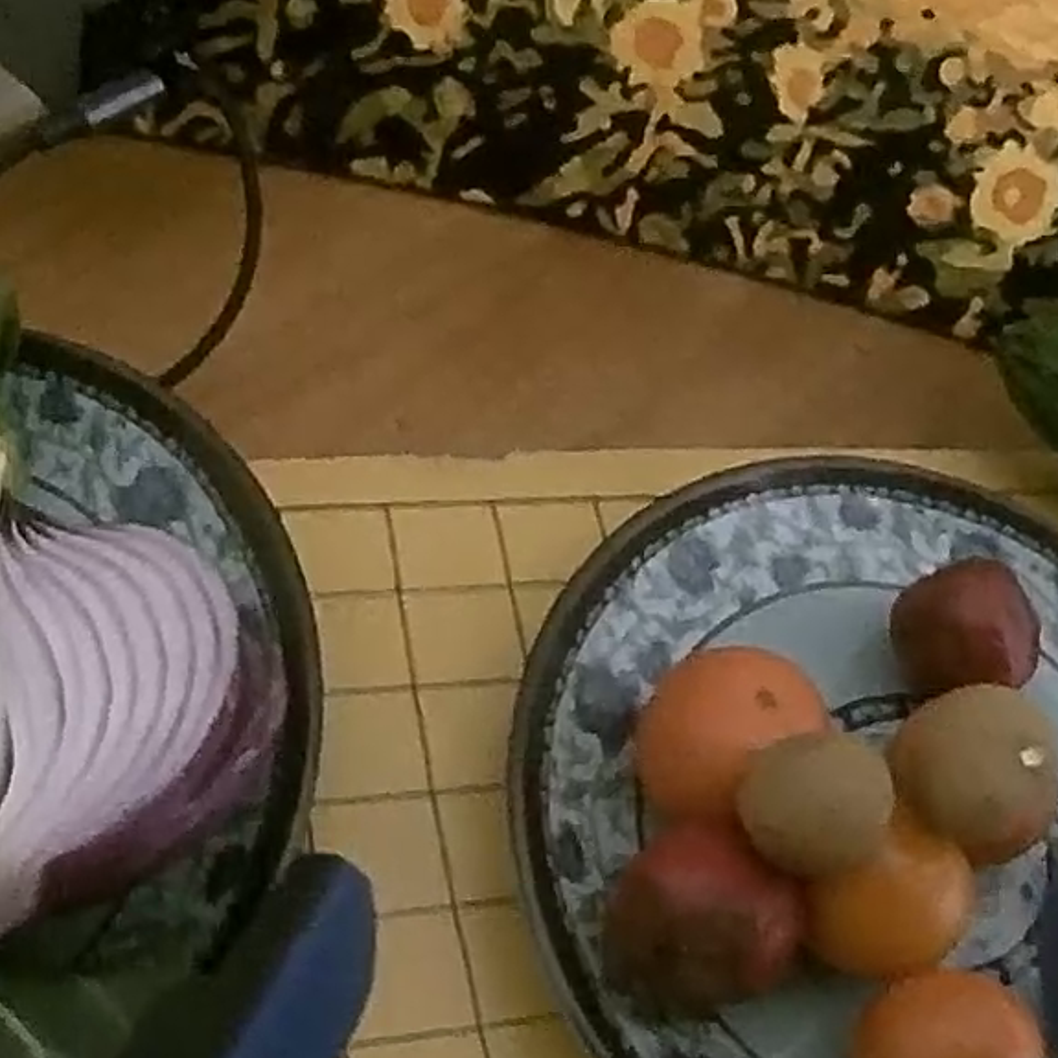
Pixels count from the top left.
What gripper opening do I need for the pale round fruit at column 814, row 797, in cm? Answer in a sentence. The true width of the pale round fruit at column 814, row 797 is 2.4 centimetres.
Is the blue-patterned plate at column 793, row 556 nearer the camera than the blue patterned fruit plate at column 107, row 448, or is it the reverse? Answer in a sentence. Of the blue-patterned plate at column 793, row 556 and the blue patterned fruit plate at column 107, row 448, the one in front from the camera's view is the blue patterned fruit plate.
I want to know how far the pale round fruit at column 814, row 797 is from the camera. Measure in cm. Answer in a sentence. The depth of the pale round fruit at column 814, row 797 is 16.7 centimetres.
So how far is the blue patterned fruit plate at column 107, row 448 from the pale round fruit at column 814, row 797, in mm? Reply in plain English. Straight-line distance, the blue patterned fruit plate at column 107, row 448 to the pale round fruit at column 814, row 797: 155 millimetres.
